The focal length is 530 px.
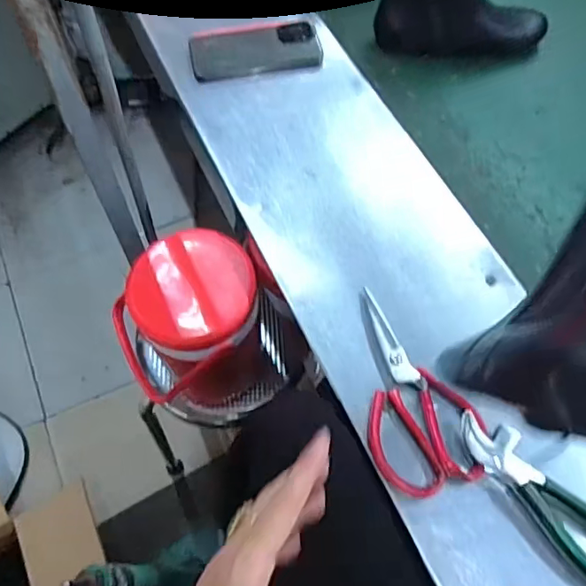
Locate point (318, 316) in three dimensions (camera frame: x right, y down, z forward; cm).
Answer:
(2.5, 2.4, 53.7)

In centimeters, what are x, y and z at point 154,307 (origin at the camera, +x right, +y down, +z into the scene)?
(-15.2, 1.6, 58.6)

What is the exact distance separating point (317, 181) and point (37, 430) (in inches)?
38.84

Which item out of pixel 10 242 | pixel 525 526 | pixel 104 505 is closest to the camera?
pixel 525 526

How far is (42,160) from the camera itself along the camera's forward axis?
61.79 inches

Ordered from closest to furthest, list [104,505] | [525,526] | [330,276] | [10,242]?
[525,526] → [330,276] → [104,505] → [10,242]

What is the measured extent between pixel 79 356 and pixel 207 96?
843 mm

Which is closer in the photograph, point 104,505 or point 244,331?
point 244,331

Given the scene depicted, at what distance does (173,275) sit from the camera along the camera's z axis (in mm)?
597

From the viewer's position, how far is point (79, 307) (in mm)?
1317

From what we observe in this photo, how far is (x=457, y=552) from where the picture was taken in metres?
0.445

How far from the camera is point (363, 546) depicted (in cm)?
46.7

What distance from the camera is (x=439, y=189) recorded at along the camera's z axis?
0.612 meters

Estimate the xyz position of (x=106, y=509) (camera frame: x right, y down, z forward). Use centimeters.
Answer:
(-40.9, 47.5, 117.2)

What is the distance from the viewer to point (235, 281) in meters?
0.593

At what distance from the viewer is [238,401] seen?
791 mm

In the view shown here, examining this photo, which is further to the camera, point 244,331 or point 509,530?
point 244,331

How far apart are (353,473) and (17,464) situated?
1.022m

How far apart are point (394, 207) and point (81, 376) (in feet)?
3.156

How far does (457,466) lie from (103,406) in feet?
3.285

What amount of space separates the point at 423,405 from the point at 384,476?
0.075 m

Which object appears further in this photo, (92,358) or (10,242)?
(10,242)

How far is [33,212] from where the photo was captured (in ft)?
4.995
